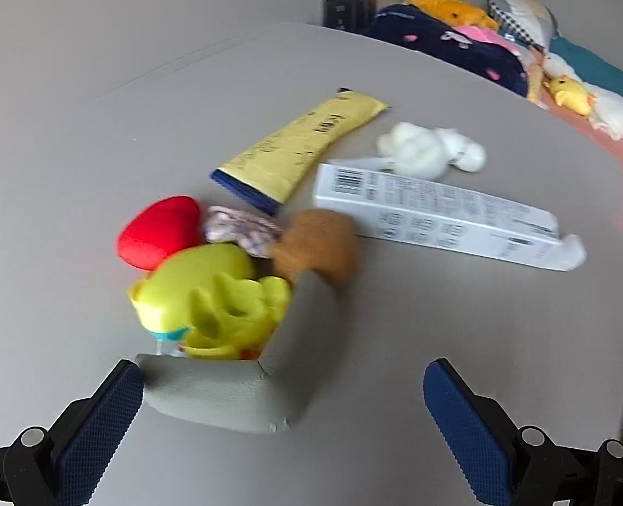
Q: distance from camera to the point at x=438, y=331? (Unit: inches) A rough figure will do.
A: Close to 6 inches.
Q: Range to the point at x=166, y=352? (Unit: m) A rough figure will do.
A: I'd estimate 0.12 metres.
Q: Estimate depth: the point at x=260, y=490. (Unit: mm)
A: That's 106 millimetres.
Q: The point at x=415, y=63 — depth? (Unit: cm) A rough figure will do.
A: Estimated at 36 centimetres.
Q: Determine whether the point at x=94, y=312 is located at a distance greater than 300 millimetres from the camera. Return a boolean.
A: False
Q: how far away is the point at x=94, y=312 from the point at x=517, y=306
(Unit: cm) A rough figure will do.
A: I get 22 centimetres.
